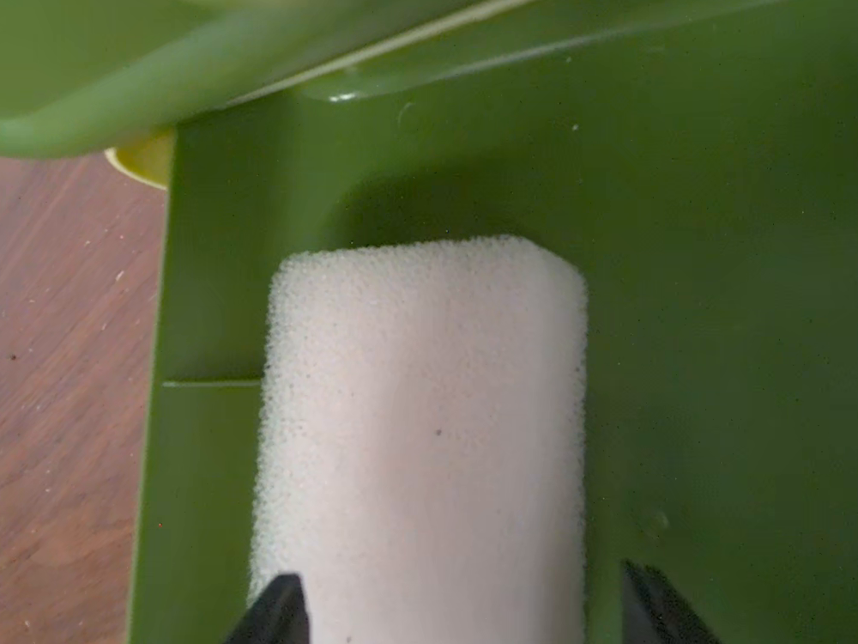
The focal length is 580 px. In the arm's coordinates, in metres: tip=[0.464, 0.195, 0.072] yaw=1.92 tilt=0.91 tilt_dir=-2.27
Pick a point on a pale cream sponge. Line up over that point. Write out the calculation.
Pale cream sponge: at (420, 448)
Spot straight below the gripper: (482, 588)
Gap right in the image ≈ -0.011 m
Gap up in the image ≈ 0.023 m
Image right, in the arm's axes = (cos(yaw), sin(yaw)) = (cos(1.92), sin(1.92)) = (-0.342, 0.940)
Image up, in the arm's axes = (-sin(yaw), cos(yaw)) = (-0.940, -0.342)
Move = gap right × image right + gap up × image up = -0.011 × (-0.342, 0.940) + 0.023 × (-0.940, -0.342) = (-0.018, -0.018) m
New position = tip + move = (0.464, 0.195) + (-0.018, -0.018) = (0.446, 0.177) m
Length of the move = √((-0.018)² + (-0.018)²) = 0.025 m
Lined up before moving (within 0.02 m)? 0.025 ≥ 0.02, so no
